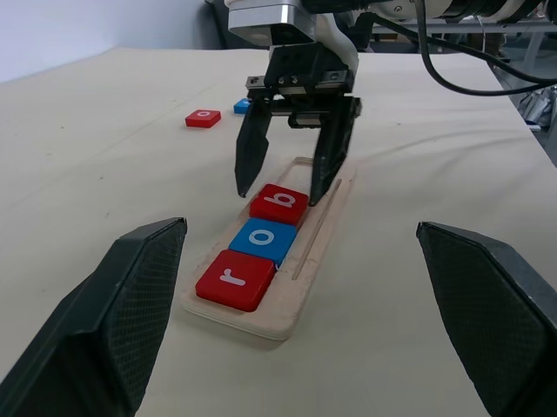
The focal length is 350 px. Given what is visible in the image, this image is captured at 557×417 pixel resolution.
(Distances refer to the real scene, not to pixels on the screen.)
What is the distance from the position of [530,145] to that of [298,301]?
0.31 metres

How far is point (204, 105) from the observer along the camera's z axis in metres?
0.47

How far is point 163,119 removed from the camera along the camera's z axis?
0.43 m

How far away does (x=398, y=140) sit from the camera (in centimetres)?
35.1

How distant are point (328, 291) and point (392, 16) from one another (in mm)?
209

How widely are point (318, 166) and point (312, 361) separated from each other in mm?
116

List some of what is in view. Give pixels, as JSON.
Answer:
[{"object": "blue block", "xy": [242, 106]}]

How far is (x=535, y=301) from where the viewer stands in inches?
2.39

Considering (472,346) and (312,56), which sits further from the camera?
(312,56)

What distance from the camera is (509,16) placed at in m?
0.28

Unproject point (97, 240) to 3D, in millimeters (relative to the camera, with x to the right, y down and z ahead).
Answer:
(-128, 21, 240)

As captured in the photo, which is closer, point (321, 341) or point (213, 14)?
point (321, 341)

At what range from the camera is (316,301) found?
0.20 metres

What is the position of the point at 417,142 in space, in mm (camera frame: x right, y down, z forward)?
(140, -69, 345)

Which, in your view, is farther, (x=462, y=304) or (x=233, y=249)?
(x=233, y=249)

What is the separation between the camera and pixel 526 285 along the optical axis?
0.210 feet

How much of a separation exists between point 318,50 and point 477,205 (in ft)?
0.53

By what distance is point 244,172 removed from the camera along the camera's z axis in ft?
0.79
